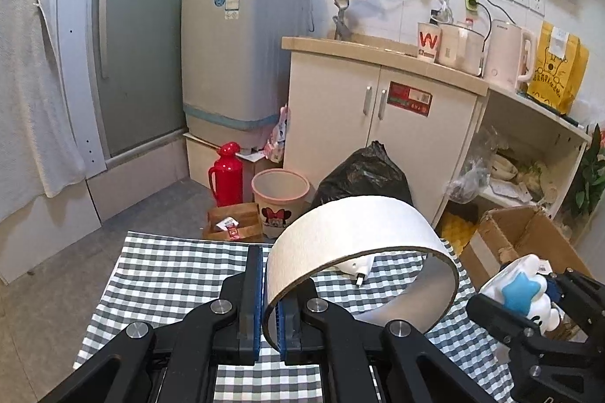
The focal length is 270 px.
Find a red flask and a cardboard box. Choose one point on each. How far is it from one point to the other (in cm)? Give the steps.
Red flask: pixel (227, 190), depth ≈ 112.3 cm
Cardboard box: pixel (249, 231), depth ≈ 84.4 cm
Gap across the image ≈ 16.5 cm
Depth gap = 112.3 − 84.4 = 27.9 cm
Total distance = √(gap across the image² + depth gap²) = √(16.5² + 27.9²) = 32.4 cm
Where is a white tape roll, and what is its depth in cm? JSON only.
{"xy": [349, 228], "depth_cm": 8.3}
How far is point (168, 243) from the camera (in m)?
0.398
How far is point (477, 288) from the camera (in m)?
0.325
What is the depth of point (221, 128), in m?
1.183
